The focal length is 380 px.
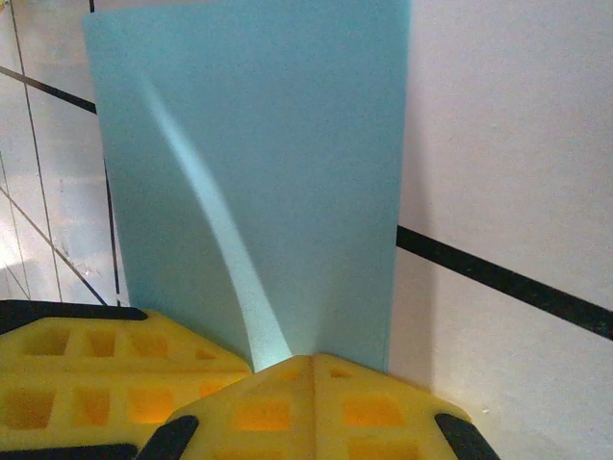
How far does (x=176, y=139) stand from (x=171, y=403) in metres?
0.07

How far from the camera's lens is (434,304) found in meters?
0.06

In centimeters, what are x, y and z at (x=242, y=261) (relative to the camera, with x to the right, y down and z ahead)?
(-1.6, 0.8, 9.7)

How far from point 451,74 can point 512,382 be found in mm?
46

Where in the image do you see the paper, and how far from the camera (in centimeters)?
[258, 163], 8.4 centimeters

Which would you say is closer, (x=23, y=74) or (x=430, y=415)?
(x=430, y=415)

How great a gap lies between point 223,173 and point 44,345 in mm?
60

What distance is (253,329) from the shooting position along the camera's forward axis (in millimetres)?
99

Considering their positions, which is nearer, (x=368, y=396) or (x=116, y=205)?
(x=368, y=396)

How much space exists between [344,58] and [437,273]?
0.04 m

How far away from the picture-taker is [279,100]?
76 millimetres

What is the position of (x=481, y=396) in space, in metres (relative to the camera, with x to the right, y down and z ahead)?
(0.028, 0.027, 0.060)

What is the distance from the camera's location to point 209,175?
9.7 cm

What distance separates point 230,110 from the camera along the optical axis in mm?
86

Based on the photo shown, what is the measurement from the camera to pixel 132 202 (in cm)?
12.8

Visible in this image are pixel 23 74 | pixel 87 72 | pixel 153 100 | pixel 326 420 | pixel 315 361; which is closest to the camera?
pixel 326 420

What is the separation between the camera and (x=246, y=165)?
8.7 centimetres

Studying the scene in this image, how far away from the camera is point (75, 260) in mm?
193
